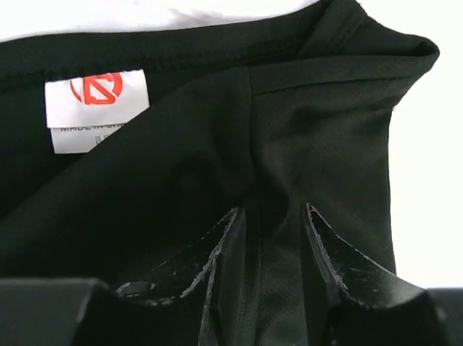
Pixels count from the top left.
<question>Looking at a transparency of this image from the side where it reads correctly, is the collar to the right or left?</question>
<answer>right</answer>
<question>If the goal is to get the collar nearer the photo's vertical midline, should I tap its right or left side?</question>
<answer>right</answer>
